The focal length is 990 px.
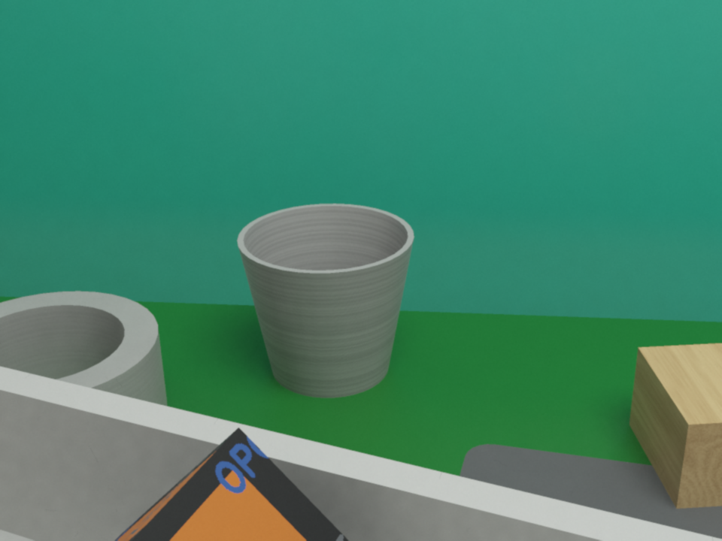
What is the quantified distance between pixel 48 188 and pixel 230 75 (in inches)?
6.30

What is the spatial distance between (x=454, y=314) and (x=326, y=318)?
13.2 cm

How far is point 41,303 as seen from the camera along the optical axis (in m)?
0.503

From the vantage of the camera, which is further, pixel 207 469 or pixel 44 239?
pixel 44 239

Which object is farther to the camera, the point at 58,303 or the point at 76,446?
the point at 58,303

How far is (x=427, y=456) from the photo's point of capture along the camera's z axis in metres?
0.459

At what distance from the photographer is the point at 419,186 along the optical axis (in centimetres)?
66.5

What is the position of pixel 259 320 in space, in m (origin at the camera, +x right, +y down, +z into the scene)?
(-0.052, 0.026, 0.506)

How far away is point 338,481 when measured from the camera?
32.6 cm

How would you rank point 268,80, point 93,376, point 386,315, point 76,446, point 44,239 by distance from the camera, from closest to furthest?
point 76,446
point 93,376
point 386,315
point 268,80
point 44,239

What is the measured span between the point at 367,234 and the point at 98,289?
27.6 centimetres

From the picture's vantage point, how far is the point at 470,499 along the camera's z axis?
312mm

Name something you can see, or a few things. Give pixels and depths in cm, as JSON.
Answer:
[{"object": "cup", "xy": [327, 309], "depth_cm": 47.4}]

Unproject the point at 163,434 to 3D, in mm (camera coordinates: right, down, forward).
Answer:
(-70, 58, 350)

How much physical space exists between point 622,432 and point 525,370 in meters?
0.070

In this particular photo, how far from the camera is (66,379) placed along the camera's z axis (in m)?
0.435

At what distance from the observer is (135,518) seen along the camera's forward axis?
37.5 centimetres

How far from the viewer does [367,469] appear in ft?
1.071
